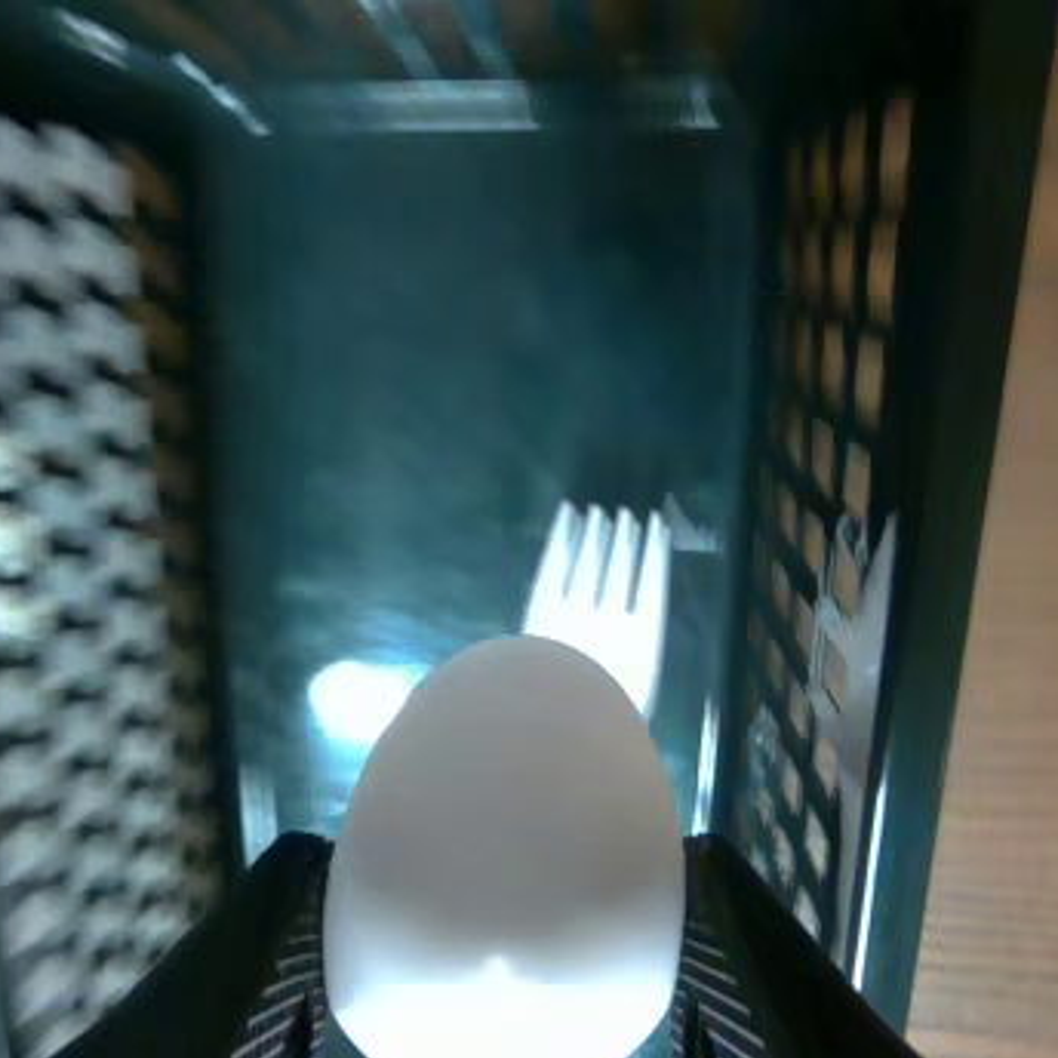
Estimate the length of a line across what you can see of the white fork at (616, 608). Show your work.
Real size ≈ 2.6 cm
Opposite edges: (529, 594), (665, 617)
Apparent size = √((665 - 529)² + (617 - 594)²) = 138 px
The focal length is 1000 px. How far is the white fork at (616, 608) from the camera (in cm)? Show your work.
Depth = focal length × real size / apparent size = 1000 × 2.6 / 138 = 18.8 cm
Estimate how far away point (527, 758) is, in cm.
9.2
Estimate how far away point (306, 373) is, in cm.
18.6
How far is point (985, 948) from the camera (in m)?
0.206
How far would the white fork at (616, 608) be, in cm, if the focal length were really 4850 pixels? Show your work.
Depth = focal length × real size / apparent size = 4850 × 2.6 / 138 = 91.4 cm
